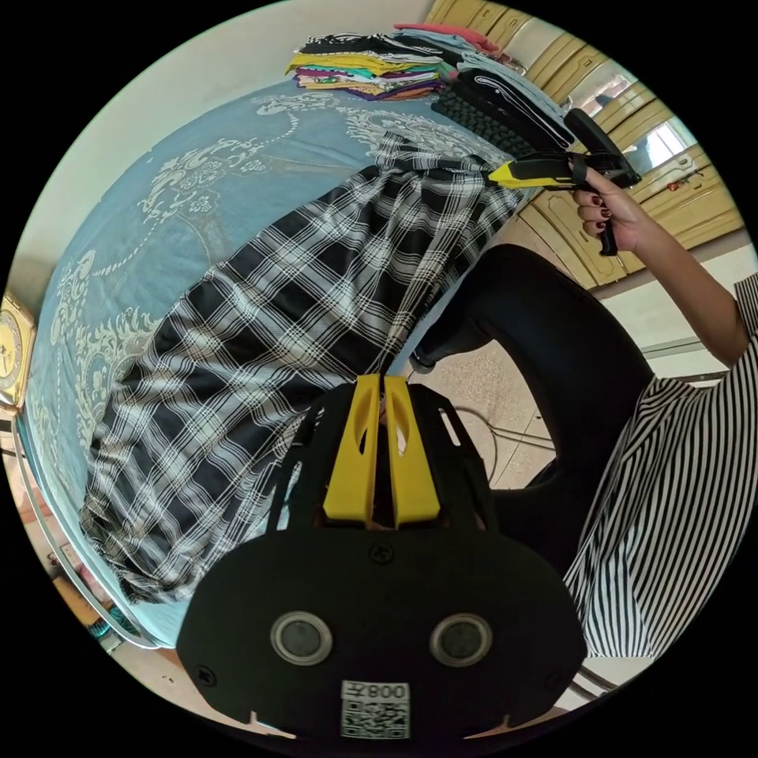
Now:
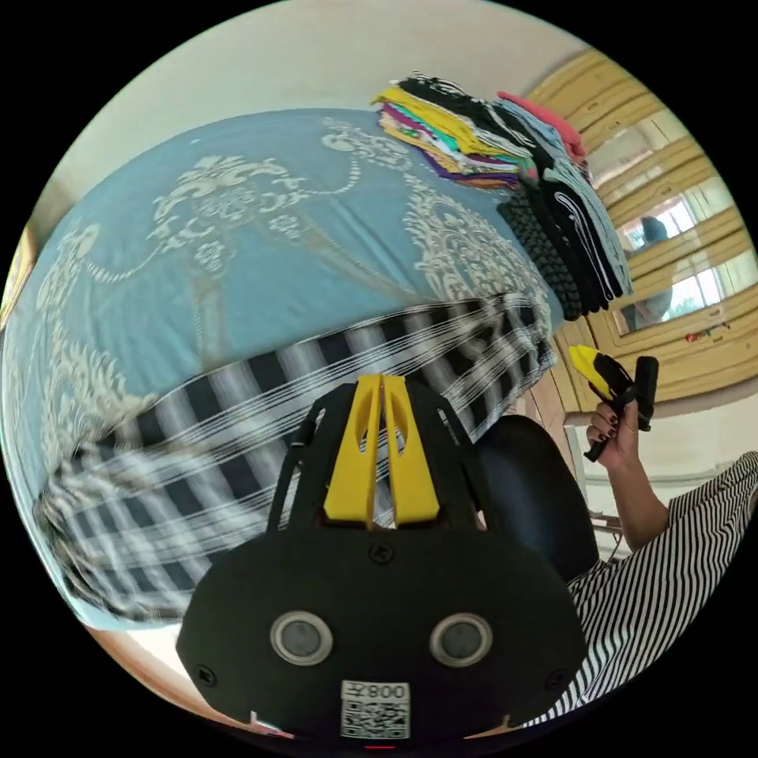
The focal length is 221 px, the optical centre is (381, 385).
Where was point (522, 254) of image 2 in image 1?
[467, 133]
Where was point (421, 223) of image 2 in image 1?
[362, 131]
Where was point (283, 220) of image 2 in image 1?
[249, 164]
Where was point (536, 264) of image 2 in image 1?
[485, 138]
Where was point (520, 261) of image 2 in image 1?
[467, 138]
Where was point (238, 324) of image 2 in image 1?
[237, 227]
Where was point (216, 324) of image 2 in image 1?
[219, 235]
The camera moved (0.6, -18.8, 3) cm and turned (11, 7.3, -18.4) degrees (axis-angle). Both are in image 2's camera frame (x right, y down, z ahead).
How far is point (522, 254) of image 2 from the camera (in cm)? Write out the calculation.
Match in image 1: (467, 133)
Lens distortion: too large to triangulate
Depth ≈ 53.9 cm
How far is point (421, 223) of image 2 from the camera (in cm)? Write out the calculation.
Match in image 1: (362, 131)
Lens distortion: too large to triangulate
Depth ≈ 39.6 cm
